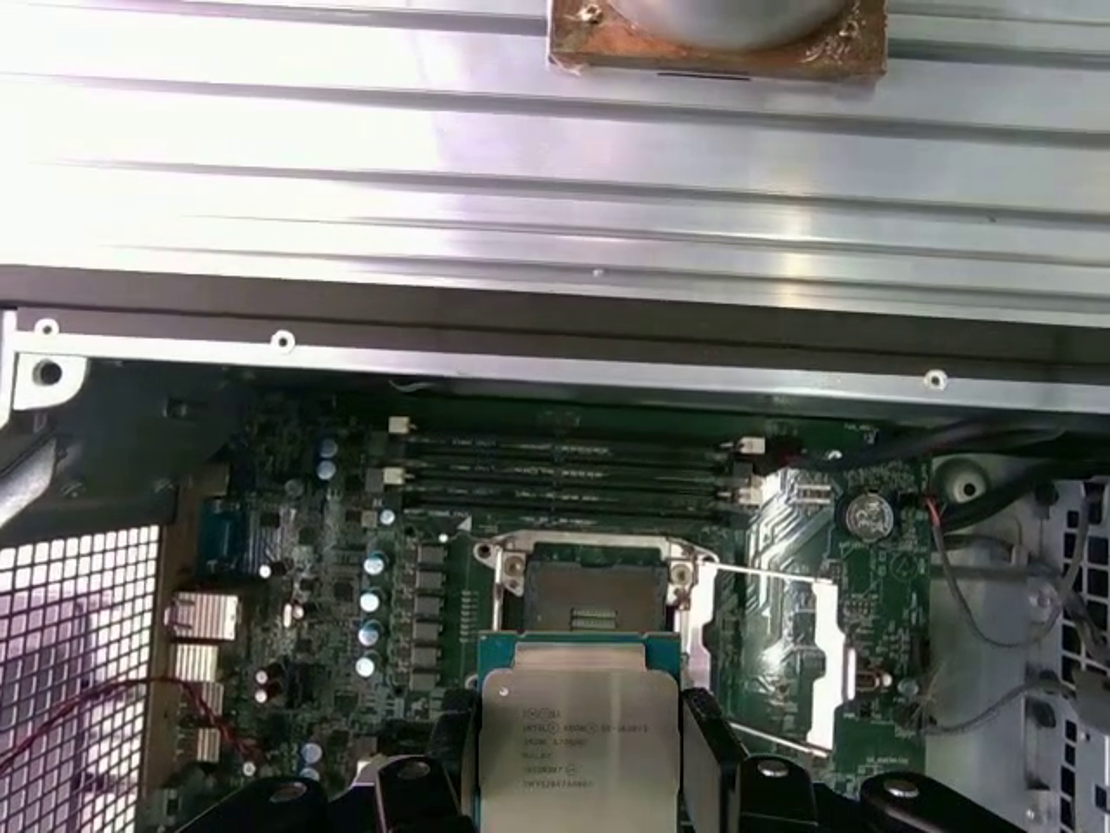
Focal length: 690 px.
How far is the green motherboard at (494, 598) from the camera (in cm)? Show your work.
Actual size: about 28.5 cm
Endpoints: (240, 603), (926, 592)
Apparent size = sqrt((926 - 240)^2 + (603 - 592)^2) = 686 px
Depth = focal length * actual size / apparent size = 690 * 28.5 / 686 = 28.7 cm
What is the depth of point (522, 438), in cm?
28.9
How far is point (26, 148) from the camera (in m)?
0.315
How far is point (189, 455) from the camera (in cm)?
22.4
